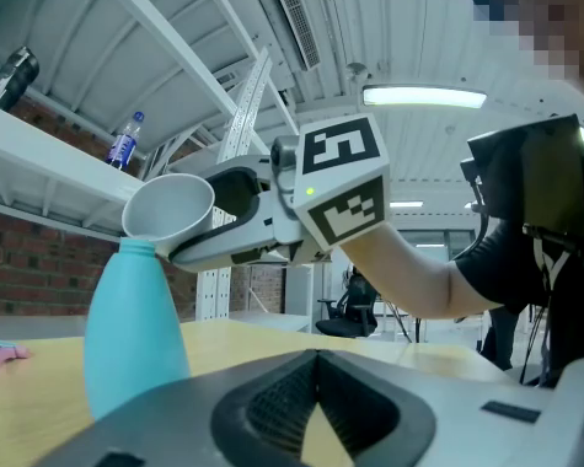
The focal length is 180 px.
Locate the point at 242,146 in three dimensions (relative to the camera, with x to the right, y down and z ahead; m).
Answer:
(-0.182, -0.315, 0.657)

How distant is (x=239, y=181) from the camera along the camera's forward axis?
0.206m

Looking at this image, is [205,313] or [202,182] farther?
[205,313]

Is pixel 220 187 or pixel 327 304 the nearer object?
pixel 220 187

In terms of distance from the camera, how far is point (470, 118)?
1.510 m

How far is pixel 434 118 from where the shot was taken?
1.723 metres

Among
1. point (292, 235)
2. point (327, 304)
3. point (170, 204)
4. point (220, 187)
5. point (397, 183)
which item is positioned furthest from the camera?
point (397, 183)

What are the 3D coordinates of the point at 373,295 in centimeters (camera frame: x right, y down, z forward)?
(82.9, 63.3, 171.0)

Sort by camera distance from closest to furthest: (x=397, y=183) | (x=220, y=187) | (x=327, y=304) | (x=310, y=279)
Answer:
(x=220, y=187)
(x=310, y=279)
(x=327, y=304)
(x=397, y=183)

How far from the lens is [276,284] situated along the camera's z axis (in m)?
2.186

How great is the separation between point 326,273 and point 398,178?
236.4 centimetres

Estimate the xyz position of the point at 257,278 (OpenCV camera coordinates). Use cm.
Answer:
(-35.7, 45.0, 185.0)

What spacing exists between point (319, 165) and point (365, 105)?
187.0 centimetres

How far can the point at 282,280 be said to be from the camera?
7.641ft

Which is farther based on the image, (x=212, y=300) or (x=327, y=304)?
(x=327, y=304)

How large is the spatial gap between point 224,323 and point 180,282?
783mm

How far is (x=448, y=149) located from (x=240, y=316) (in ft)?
11.028

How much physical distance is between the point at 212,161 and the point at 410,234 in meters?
4.729

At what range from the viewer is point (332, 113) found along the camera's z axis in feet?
5.975

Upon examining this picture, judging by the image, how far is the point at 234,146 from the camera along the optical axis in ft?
1.978

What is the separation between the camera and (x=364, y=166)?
112 mm

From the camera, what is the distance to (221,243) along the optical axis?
0.512 feet

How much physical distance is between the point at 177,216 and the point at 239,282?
57.96 inches
